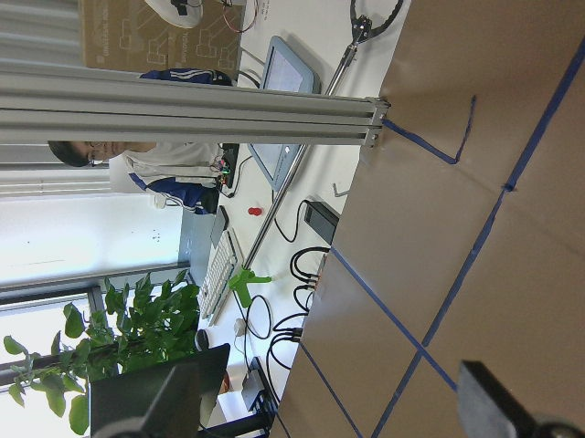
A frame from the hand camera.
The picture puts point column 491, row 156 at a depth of 47.0 cm.
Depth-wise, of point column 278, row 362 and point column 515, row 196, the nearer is point column 515, row 196.
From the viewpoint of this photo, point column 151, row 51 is 265.5 cm away.
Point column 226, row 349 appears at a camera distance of 103.6 cm.
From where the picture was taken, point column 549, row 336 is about 42.9 cm away.
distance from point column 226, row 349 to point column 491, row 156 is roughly 78.6 cm
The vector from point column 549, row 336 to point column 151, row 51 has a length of 276.6 cm.
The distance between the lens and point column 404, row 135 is 57.5 cm.
